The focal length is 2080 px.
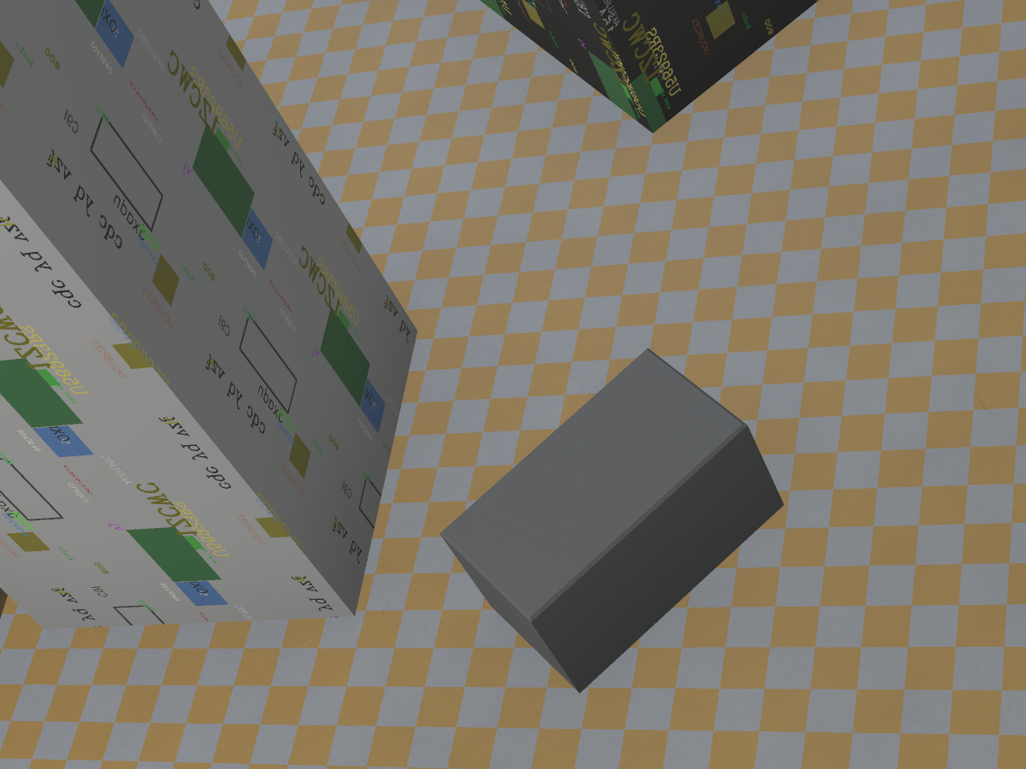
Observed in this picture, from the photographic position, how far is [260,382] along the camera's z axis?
382 mm

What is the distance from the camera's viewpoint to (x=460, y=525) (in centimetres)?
38.0

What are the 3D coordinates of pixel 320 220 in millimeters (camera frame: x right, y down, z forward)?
(-38, -32, 411)

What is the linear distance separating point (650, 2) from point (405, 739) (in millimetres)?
163

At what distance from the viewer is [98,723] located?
419 millimetres

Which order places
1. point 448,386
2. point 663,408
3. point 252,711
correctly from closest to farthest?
1. point 663,408
2. point 252,711
3. point 448,386

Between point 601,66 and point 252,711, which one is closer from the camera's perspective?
point 252,711

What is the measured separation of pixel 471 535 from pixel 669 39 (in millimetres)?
130

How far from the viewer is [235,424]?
372 millimetres

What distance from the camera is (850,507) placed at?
0.39m

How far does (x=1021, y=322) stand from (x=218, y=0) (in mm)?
246

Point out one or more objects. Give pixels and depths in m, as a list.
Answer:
- block (615,518): 0.369 m

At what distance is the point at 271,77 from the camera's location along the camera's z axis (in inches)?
20.47

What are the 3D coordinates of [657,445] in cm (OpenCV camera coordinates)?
(2.6, 1.1, 37.5)

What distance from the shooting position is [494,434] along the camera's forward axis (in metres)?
0.43

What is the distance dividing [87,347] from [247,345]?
40 mm

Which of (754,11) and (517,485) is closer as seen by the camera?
(517,485)

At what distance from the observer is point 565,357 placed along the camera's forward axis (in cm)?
43.3
